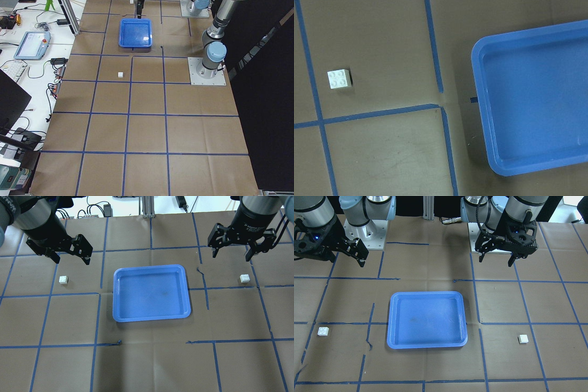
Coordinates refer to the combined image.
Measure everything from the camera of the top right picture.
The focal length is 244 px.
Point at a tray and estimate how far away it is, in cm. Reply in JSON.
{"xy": [555, 94], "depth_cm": 49.3}
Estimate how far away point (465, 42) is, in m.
0.48
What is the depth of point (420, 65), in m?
0.48
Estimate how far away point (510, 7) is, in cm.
47.5
